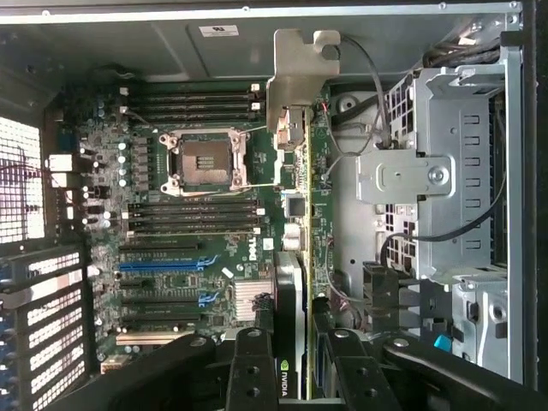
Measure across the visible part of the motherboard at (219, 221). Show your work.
Actual size ≈ 28.4 cm
Edge pixels: (83, 229), (331, 215)
Apparent size = sqrt((331 - 83)^2 + (229 - 215)^2) = 248 px
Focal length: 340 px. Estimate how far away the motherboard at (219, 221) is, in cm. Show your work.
Depth = focal length * actual size / apparent size = 340 * 28.4 / 248 = 38.9 cm
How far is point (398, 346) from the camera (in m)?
0.10
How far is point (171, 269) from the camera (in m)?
0.38
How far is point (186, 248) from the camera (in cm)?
37.6
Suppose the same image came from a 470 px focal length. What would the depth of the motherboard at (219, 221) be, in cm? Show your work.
Depth = focal length * actual size / apparent size = 470 * 28.4 / 248 = 53.8 cm
